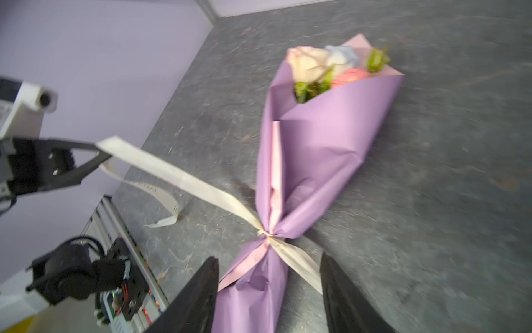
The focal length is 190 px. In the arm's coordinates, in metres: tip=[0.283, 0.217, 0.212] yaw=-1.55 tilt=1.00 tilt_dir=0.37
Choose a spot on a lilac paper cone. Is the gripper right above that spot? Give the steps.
Lilac paper cone: at (329, 127)
Spot straight below the gripper: (335, 259)
Error right in the image ~ 0.030 m (measured in the arm's xy plane; from this camera angle, the point appears left of the landing spot)
Error up in the image ~ 0.137 m
Image right, in the arm's axes = (cos(yaw), sin(yaw)) = (cos(-1.55), sin(-1.55)) = (0.021, -1.000)
Image up, in the arm's axes = (-sin(yaw), cos(yaw)) = (1.000, 0.021)
Move = error right * image right + error up * image up = 0.030 * (0.021, -1.000) + 0.137 * (1.000, 0.021) = (0.138, -0.027) m
Goal = tip + move = (0.283, 0.217) + (0.138, -0.027) = (0.421, 0.190) m
Distance to move = sqrt(0.138**2 + (-0.027)**2) = 0.141 m
Lined up (within 0.02 m)? 0.141 >= 0.02, so no
